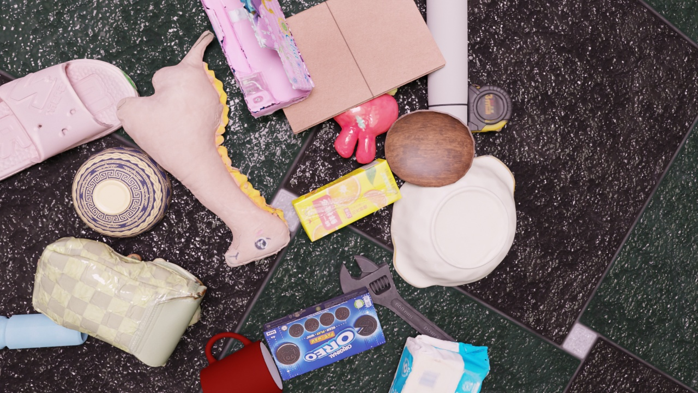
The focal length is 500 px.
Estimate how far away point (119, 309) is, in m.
0.533
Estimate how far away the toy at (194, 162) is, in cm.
62.0
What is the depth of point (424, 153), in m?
0.635
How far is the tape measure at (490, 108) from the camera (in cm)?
68.7
